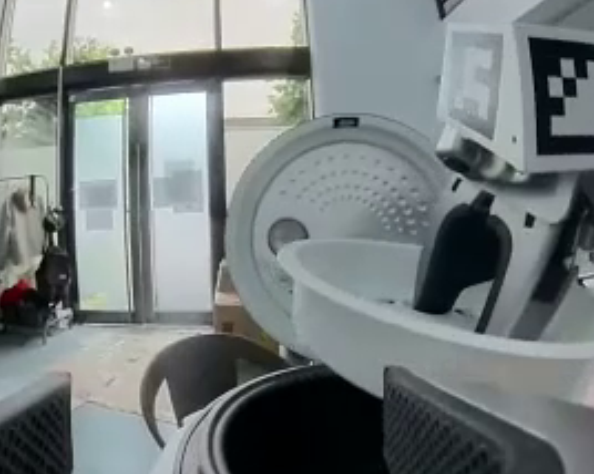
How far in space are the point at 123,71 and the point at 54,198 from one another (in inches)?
65.96

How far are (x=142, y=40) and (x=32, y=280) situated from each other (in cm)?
300.0

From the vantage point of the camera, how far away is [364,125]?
0.389m

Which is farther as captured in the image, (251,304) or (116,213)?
(116,213)

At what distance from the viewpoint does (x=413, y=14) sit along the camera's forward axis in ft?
11.114

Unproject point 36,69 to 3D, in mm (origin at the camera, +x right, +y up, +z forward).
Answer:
(-3186, 2091, 3113)

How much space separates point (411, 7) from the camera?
3381 millimetres

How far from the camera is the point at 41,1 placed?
305.8 centimetres

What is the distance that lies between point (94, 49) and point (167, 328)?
11.214 ft

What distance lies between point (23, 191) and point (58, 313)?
1368 millimetres

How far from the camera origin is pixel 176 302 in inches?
137.90

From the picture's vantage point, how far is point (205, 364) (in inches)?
46.38

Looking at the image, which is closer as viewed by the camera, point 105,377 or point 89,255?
point 105,377

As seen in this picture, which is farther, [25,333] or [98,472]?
[25,333]

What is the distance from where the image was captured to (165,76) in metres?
3.285

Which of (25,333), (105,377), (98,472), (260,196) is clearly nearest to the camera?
(260,196)

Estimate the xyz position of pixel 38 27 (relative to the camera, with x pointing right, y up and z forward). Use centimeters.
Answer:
(-326.6, 273.3, 308.3)

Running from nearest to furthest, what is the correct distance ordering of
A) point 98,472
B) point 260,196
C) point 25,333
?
1. point 260,196
2. point 98,472
3. point 25,333

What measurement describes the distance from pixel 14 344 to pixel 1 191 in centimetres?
159.4

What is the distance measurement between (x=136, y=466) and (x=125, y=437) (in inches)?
10.30

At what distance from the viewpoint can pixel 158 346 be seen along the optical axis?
113.43 inches

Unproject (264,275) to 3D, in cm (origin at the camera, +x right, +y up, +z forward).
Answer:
(-3.7, -4.6, 39.7)

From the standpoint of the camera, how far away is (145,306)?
134.78 inches
